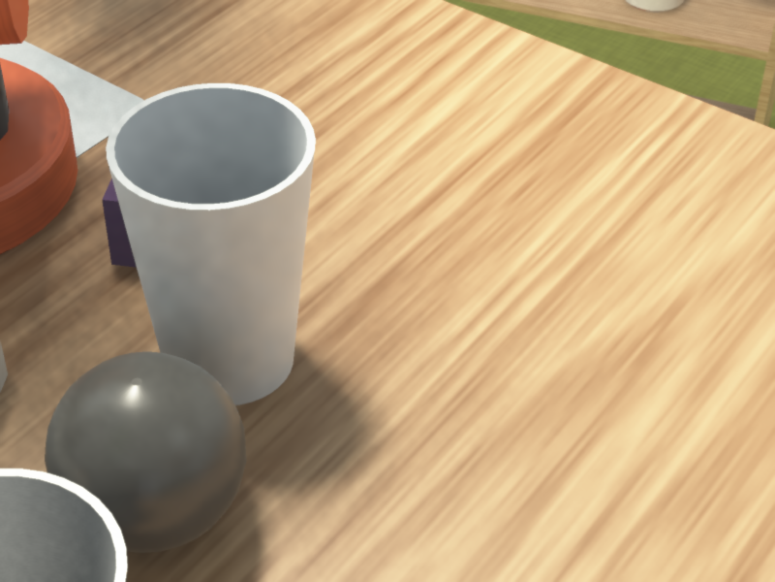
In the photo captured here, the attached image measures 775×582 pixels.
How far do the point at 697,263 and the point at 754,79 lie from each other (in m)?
1.494

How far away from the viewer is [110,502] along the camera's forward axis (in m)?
0.532

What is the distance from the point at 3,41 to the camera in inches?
25.43

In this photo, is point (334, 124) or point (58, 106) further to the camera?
point (334, 124)

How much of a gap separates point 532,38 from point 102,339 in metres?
0.305

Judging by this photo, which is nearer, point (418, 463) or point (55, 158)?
point (418, 463)

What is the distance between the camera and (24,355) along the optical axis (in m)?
0.652

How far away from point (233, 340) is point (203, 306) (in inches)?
0.92

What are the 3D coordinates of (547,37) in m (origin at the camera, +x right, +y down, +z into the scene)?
(0.226, -0.357, 2.193)

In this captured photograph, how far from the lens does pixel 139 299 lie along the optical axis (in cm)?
67.8

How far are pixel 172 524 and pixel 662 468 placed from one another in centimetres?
19.5

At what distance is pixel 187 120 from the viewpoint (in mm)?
607

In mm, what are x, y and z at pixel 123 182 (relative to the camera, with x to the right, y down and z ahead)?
(-95, -39, 558)

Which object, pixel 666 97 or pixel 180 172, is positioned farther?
pixel 666 97

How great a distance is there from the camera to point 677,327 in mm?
668

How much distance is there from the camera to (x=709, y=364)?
0.652m

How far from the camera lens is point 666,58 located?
7.076 ft
